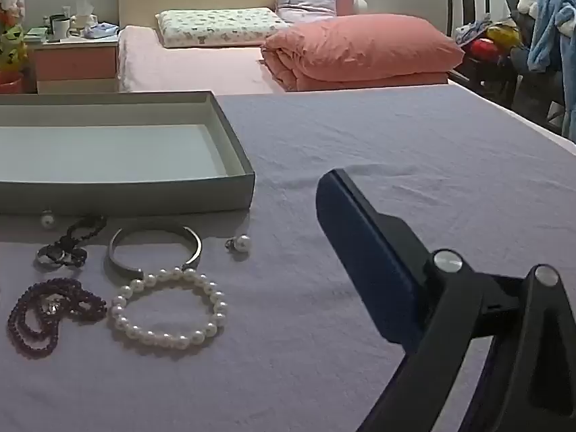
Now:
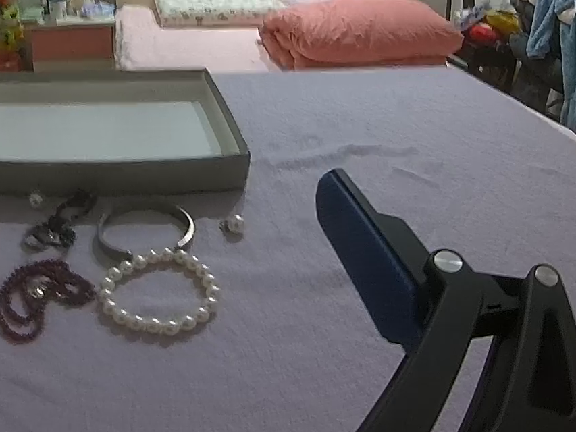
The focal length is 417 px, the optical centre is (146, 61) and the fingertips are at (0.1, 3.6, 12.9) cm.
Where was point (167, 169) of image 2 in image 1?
[174, 190]
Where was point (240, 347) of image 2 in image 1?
[242, 357]
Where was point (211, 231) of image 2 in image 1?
[218, 249]
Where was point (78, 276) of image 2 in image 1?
[91, 294]
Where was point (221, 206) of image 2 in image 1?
[227, 225]
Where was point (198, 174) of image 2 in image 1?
[204, 195]
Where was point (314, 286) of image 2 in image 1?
[316, 300]
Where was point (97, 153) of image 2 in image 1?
[106, 175]
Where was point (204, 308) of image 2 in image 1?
[212, 323]
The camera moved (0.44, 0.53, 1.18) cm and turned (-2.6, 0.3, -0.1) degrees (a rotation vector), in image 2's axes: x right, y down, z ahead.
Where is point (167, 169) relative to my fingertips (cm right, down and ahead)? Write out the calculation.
Match in image 1: (174, 190)
Lens distortion: small
With the camera's turn undone = (174, 190) rotated by (2.6, -0.3, 0.1) degrees = (171, 170)
Shift in x = 171 - 167 = 4 px, too small to triangulate
Depth by eye: about 30.9 cm
Right of the camera: about 1.6 cm
Down from the camera: about 8.2 cm
Offset = (right, down, depth) - fingertips = (1.6, 8.2, 30.9) - (0.1, 3.6, 12.9) = (1.5, 4.6, 18.0) cm
Between the fingers? no
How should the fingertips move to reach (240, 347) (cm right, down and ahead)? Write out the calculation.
Match in image 1: (242, 357)
Lens distortion: too large to triangulate
Depth by eye: about 17.9 cm
Right of the camera: about 5.0 cm
Down from the camera: about 15.3 cm
Offset = (right, down, depth) - fingertips = (5.0, 15.3, 17.9) - (0.1, 3.6, 12.9) = (4.9, 11.7, 5.0) cm
Between the fingers? no
